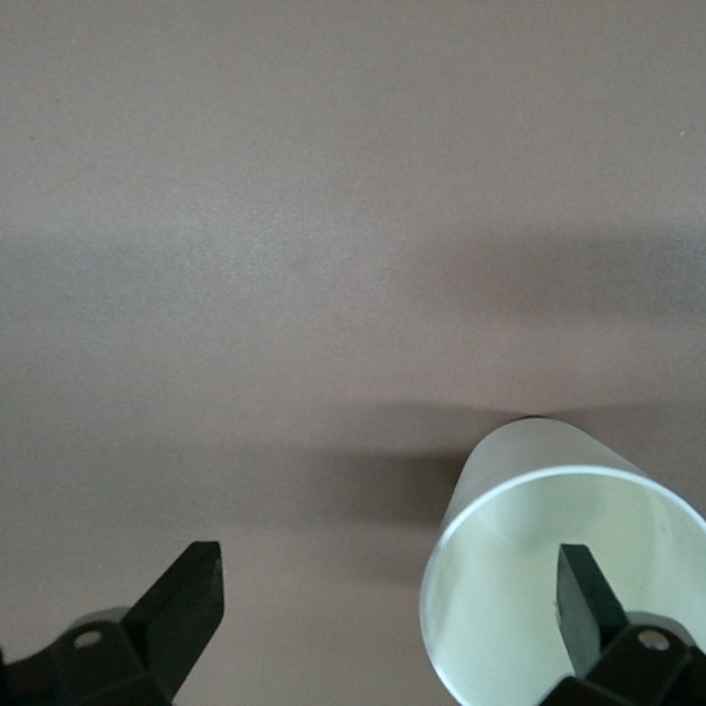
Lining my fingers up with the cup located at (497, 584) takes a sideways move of 3.5 centimetres to the right.
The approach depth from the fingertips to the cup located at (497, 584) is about 3.0 centimetres.
